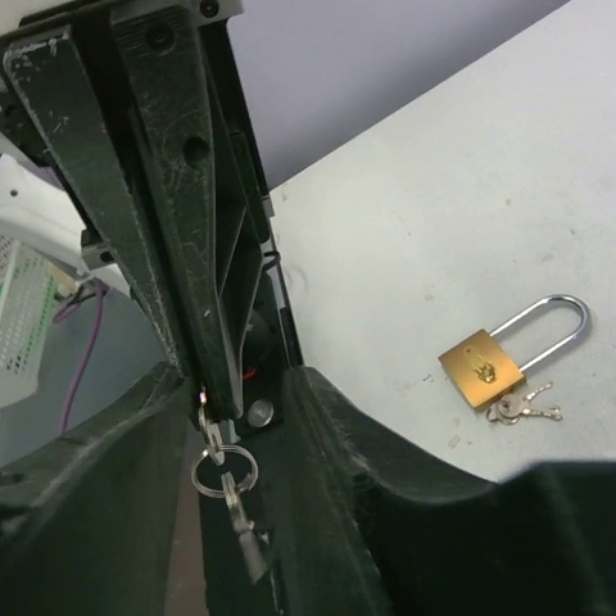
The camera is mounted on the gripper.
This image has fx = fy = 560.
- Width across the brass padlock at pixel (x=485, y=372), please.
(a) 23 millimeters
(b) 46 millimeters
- b
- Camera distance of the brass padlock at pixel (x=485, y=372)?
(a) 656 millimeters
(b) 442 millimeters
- b
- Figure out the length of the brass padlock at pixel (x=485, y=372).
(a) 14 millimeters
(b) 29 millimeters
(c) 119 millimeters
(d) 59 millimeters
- c
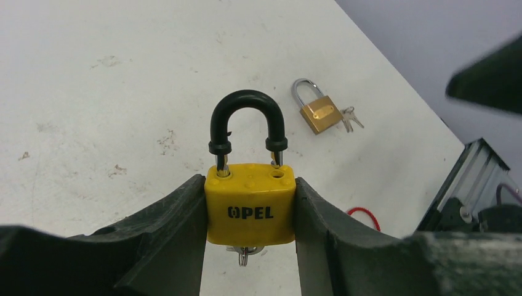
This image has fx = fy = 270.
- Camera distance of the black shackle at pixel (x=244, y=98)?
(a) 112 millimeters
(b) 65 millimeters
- a
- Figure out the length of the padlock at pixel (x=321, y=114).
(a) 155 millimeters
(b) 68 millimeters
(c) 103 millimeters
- c
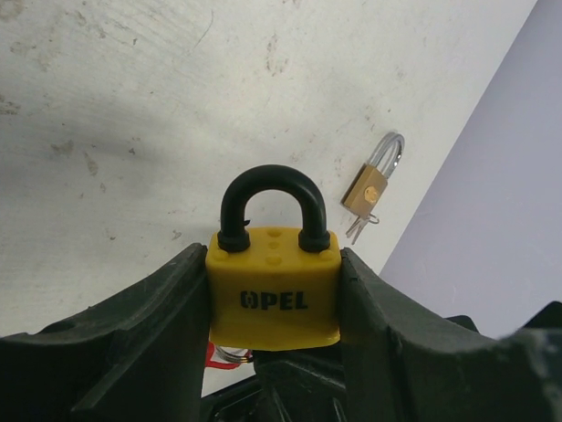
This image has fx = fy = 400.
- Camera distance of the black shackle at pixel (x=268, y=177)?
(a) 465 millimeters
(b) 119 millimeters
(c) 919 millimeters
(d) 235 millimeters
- b
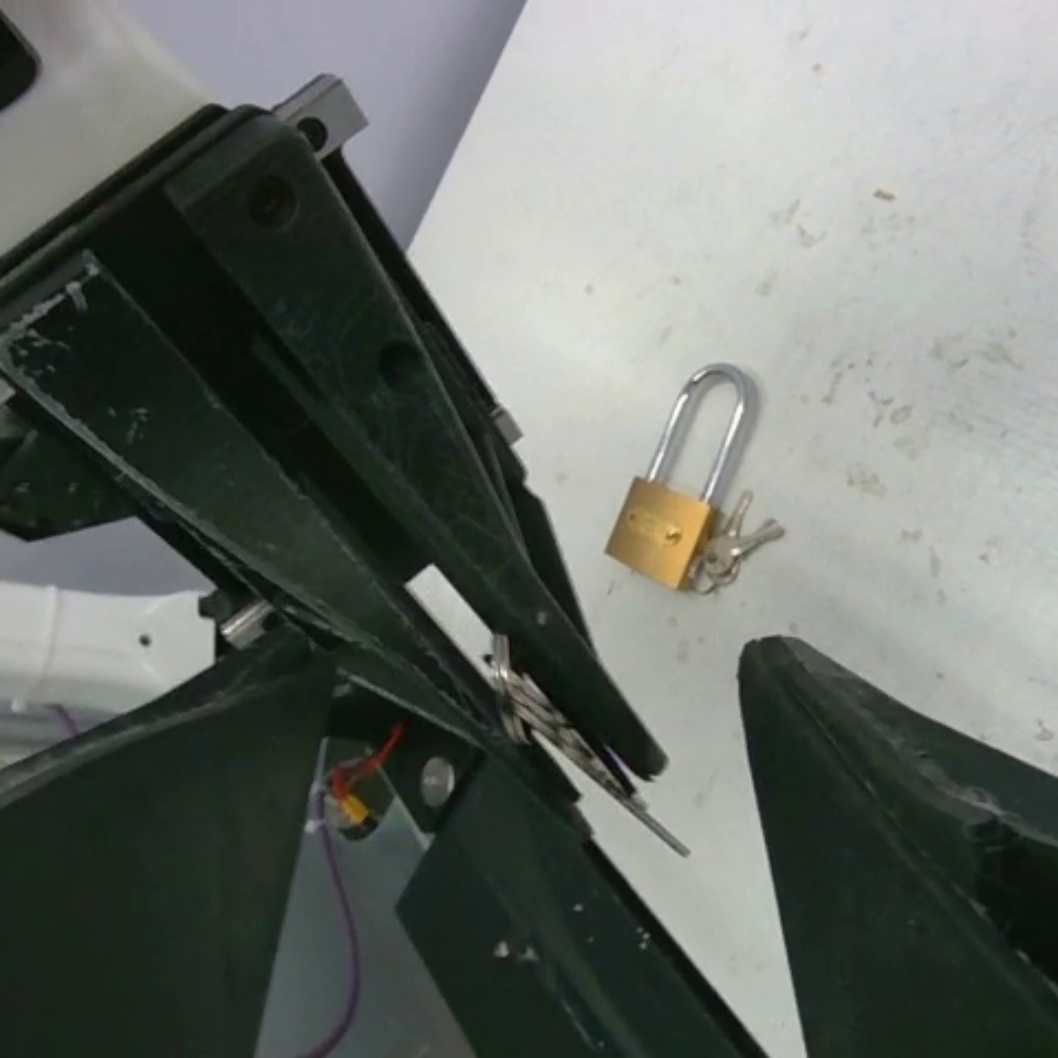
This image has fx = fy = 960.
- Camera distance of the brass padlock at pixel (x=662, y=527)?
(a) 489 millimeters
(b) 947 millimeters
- a
